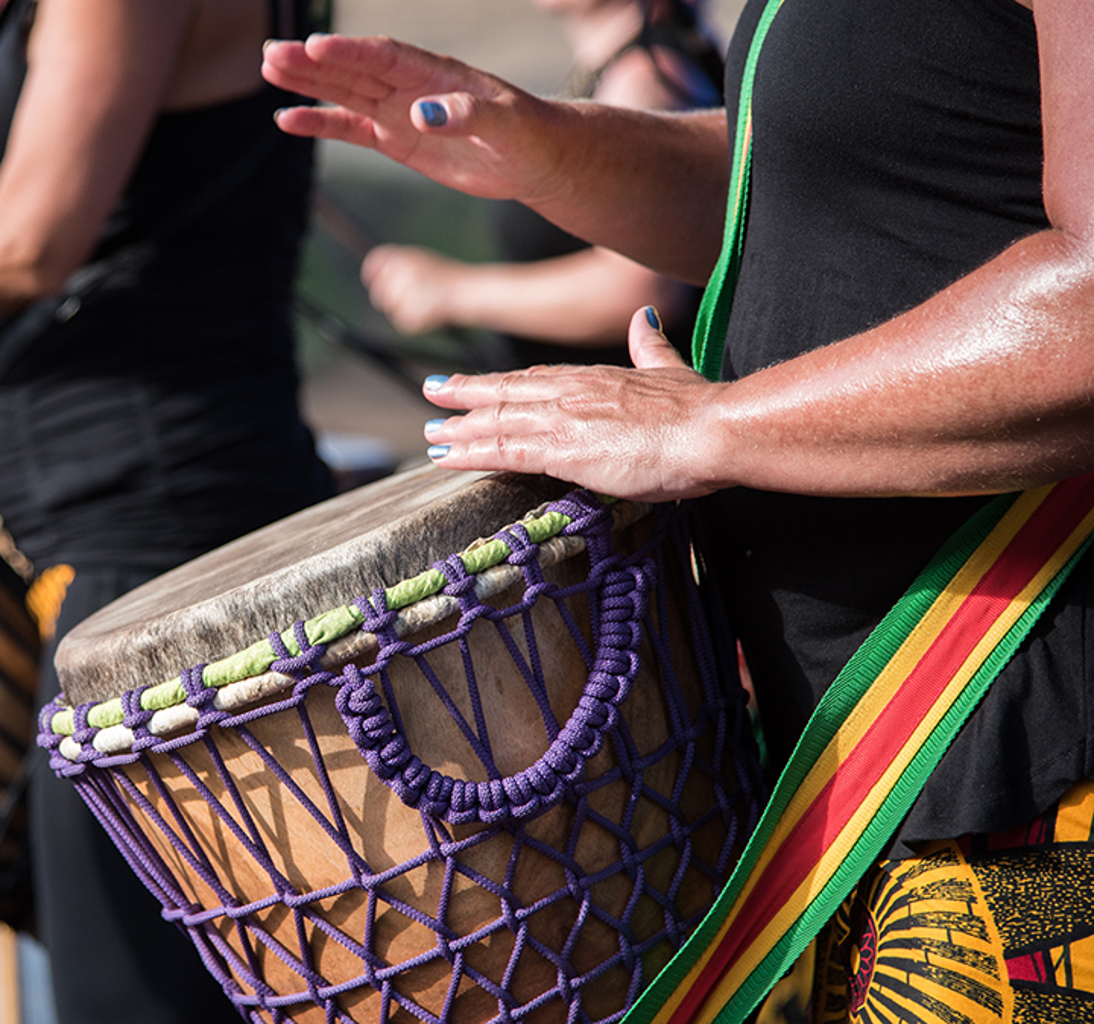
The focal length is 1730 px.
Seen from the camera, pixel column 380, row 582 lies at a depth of 98.0 cm.
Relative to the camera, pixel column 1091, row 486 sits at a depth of 98.4 cm.
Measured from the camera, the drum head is 98.5 cm away.
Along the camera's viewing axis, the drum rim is 96.6 cm out.
